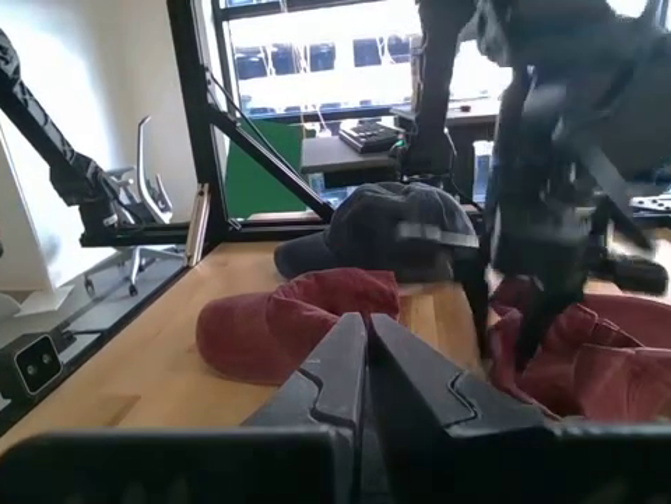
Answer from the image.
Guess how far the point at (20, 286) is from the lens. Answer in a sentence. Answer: Relative to the camera, the point at (20, 286) sits at a depth of 2.726 metres.
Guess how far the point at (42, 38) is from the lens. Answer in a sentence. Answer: Relative to the camera, the point at (42, 38) sits at a depth of 2.525 metres.
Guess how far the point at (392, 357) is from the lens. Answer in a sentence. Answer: Relative to the camera, the point at (392, 357) sits at a depth of 0.082 metres.
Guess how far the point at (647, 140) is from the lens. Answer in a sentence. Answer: Relative to the camera, the point at (647, 140) sits at a depth of 0.230 metres.
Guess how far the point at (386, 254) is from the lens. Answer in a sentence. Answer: Relative to the camera, the point at (386, 254) sits at a depth of 0.544 metres.
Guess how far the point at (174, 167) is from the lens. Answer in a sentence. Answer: Relative to the camera, the point at (174, 167) sits at a depth of 3.267 metres.
